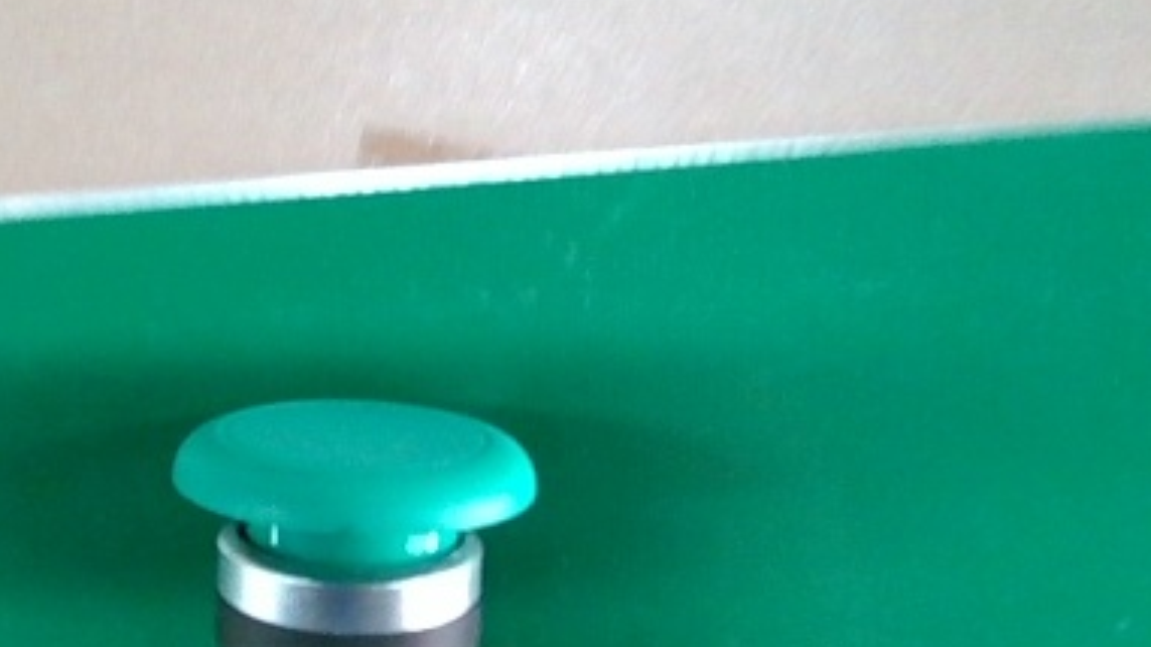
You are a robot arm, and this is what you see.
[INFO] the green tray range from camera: 6 inches.
